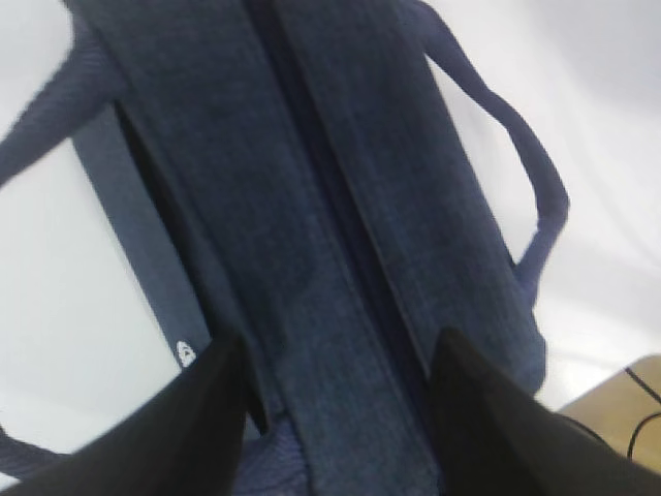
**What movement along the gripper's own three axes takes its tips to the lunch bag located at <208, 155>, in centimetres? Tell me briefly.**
3.5cm to the left, 4.7cm up and 3.2cm forward in the gripper frame.

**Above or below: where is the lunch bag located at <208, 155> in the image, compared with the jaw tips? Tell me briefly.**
The lunch bag located at <208, 155> appears above the jaw tips in the image.

